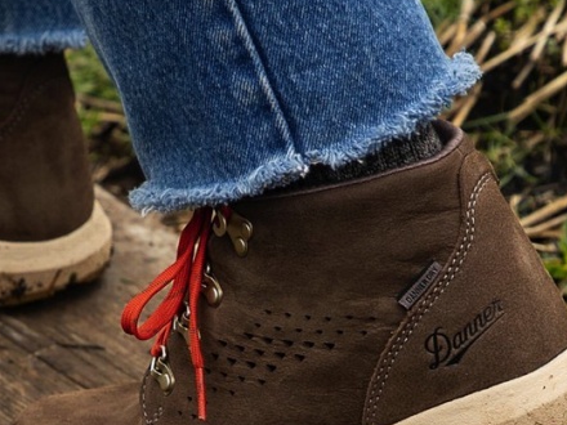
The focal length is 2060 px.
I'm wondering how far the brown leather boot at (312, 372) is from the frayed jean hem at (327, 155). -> Around 10.7cm
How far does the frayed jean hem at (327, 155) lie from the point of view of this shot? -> Around 86.9cm
